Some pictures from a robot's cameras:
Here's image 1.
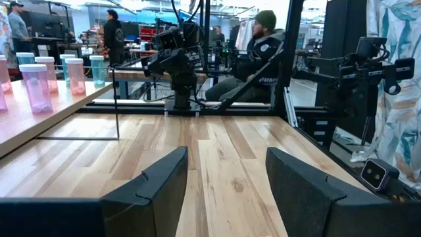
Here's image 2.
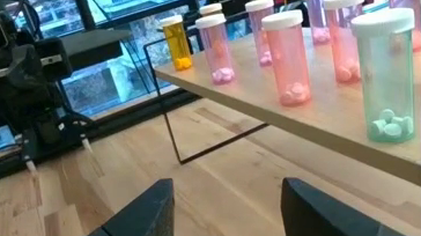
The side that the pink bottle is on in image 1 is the left.
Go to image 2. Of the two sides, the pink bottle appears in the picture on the right.
